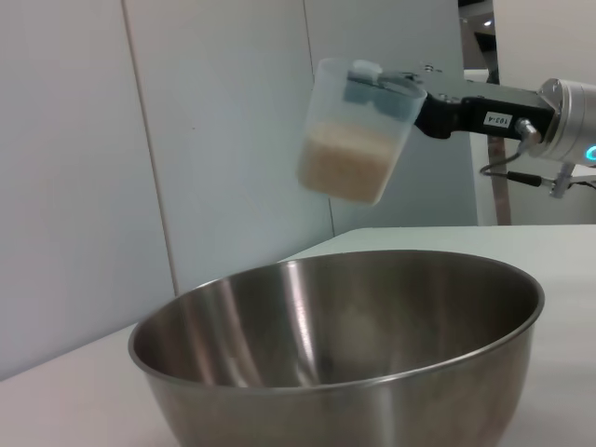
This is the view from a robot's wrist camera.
Query: I'd like the distance from the camera to the spot at (439, 43). Roughly is fine.
Result: 1.27 metres
Query: Is the spot at (569, 238) nearer to the camera than the spot at (516, 348), or the other way round?
Result: the spot at (516, 348)
Query: Distance of the spot at (189, 180) from camera < 2 metres?
Result: yes
Query: distance camera the spot at (151, 128)
Roughly is fine.
Result: 0.68 metres
Query: In this picture, how far from the camera is the spot at (20, 142)? Roughly is fine.
Result: 0.55 metres
